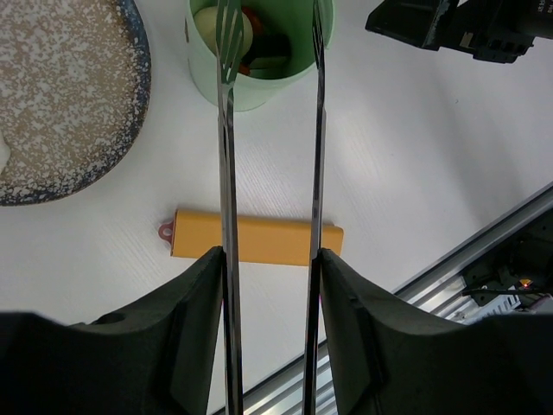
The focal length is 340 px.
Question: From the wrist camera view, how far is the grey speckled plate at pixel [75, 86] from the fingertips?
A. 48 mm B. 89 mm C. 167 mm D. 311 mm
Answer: D

